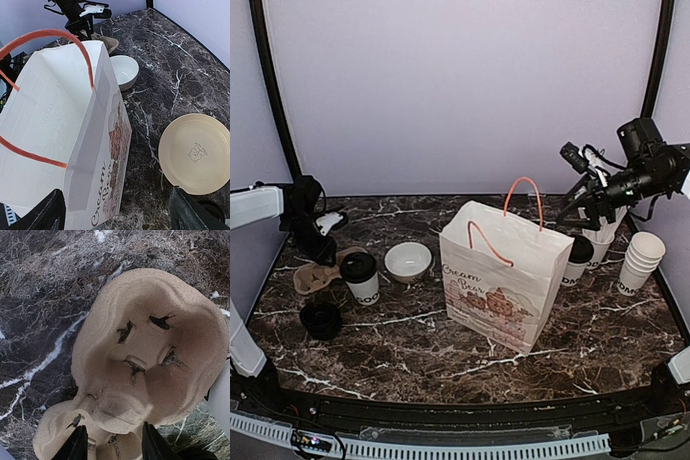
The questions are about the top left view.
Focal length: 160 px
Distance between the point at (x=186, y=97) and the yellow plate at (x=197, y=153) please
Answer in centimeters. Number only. 16.7
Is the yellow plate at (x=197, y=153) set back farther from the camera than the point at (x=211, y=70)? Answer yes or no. No
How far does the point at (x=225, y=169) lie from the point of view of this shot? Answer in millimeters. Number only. 311
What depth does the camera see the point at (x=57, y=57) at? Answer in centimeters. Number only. 21.5
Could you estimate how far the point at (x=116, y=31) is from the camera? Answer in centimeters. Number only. 64.8
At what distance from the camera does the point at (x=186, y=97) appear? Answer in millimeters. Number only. 439
